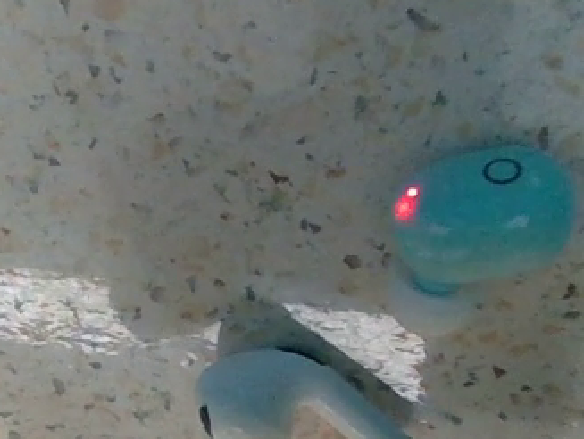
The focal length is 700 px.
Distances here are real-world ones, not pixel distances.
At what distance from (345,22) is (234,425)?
0.181 ft

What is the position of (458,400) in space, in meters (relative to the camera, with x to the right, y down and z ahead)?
(0.024, 0.027, 0.106)

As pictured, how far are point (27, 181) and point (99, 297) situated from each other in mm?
21

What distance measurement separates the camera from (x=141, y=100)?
0.312 ft

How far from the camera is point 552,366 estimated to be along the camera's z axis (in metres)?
0.102

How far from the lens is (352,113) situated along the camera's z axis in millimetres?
93

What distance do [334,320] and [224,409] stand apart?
0.82 inches

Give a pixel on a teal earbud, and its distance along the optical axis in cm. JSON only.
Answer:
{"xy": [483, 216], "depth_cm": 8.2}

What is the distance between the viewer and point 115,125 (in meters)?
0.097

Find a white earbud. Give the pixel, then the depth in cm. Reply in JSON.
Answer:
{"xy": [265, 407], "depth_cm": 9.7}

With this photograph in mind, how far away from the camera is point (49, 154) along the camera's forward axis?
0.100 m

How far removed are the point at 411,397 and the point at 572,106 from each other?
47 mm

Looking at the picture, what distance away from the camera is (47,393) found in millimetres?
115

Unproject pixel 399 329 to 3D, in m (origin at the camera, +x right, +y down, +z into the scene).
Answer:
(0.015, 0.016, 0.103)

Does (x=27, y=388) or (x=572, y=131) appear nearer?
(x=572, y=131)

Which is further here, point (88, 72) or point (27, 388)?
point (27, 388)

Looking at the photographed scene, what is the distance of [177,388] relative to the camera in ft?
0.365

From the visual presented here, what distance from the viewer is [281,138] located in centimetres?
9.5
